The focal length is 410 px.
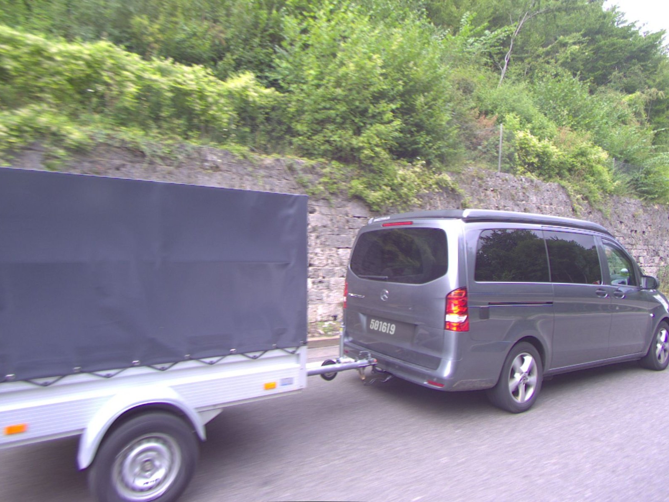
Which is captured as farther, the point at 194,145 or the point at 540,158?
the point at 540,158

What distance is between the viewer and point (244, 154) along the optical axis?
7.74 meters

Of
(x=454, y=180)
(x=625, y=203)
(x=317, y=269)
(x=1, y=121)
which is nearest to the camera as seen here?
(x=317, y=269)

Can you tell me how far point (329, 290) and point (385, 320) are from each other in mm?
540

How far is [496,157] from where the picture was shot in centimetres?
1310

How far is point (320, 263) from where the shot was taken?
2894mm

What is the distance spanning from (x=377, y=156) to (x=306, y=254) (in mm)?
7169

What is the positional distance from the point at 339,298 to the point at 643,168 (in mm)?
21671

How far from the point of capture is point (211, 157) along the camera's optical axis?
7335 mm

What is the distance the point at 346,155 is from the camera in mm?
9327

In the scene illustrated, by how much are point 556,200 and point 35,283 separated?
1469 centimetres

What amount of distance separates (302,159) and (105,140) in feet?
11.8

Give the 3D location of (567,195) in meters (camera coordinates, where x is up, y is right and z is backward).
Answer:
(1.79, 7.86, -14.22)

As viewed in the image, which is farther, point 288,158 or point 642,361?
point 288,158

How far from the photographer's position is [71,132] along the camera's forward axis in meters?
5.97

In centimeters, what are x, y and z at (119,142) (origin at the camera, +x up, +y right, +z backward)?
(169, -349, -657)

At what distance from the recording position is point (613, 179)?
53.0 ft

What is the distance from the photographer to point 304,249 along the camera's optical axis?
2.85m

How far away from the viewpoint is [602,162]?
17.1 meters

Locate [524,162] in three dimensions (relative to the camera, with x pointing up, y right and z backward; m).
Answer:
(2.99, 6.68, -14.81)

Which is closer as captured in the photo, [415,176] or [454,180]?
[415,176]

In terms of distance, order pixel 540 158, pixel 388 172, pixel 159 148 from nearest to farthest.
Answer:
pixel 159 148, pixel 388 172, pixel 540 158

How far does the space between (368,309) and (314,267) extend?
514mm
